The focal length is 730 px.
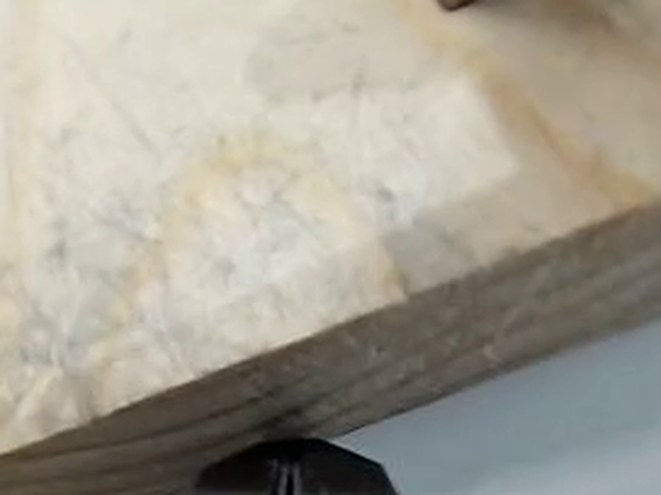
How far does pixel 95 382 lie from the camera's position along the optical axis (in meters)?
0.077

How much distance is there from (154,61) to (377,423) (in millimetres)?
55

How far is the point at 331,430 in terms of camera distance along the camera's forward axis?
94 millimetres

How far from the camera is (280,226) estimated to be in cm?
8.1

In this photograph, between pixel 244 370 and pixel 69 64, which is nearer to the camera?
pixel 244 370

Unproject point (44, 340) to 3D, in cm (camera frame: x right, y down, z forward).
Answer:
(-3.2, 1.0, 8.1)

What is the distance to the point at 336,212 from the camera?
0.081 m

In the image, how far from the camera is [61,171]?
0.306 ft

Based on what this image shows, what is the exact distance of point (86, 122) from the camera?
0.097 meters

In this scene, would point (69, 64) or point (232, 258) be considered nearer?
point (232, 258)

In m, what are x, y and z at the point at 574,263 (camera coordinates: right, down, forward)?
(0.025, 0.002, 0.080)

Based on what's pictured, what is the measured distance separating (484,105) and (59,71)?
56mm

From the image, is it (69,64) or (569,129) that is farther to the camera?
(69,64)

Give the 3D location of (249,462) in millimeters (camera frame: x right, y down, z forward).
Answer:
(-9, 25, 81)

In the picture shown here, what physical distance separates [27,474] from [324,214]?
0.045m

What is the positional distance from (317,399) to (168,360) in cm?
1.9

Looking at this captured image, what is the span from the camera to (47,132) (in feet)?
0.321

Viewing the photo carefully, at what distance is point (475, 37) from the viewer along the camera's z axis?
0.296ft

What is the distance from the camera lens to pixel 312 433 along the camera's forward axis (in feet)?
0.301

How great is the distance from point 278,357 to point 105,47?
5.2 centimetres

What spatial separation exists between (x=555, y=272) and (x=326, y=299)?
0.080ft
